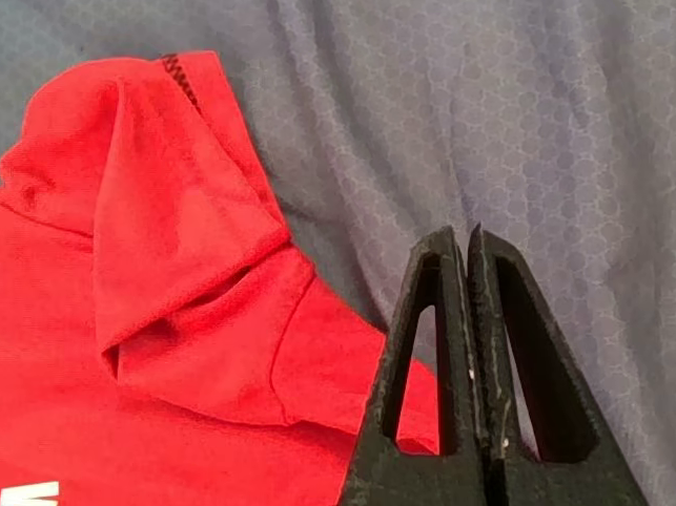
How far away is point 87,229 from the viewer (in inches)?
11.25

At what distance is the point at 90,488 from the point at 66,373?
45 millimetres

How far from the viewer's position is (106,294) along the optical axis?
0.850 feet

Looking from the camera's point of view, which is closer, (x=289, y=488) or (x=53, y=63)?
(x=289, y=488)

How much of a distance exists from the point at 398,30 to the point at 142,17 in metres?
0.12

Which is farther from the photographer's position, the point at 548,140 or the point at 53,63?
the point at 53,63

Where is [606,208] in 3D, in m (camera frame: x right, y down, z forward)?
(0.092, -0.015, 0.225)

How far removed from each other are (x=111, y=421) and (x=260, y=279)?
0.261ft

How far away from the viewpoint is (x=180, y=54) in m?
0.28

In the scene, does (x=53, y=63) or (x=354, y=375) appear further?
(x=53, y=63)

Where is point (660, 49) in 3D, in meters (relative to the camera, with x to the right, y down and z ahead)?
(0.114, -0.072, 0.229)

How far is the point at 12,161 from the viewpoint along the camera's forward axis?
0.952ft

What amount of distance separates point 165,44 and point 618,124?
189 mm

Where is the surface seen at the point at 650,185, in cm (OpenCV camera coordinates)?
(10.7, -2.3, 22.3)

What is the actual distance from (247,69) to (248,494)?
16.5 centimetres

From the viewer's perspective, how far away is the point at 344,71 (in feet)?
0.86

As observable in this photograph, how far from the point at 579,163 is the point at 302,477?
147mm

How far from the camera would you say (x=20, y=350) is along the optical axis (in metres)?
0.29

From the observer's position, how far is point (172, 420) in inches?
10.01

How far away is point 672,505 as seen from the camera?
7.72 inches

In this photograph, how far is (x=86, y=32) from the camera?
0.32 meters
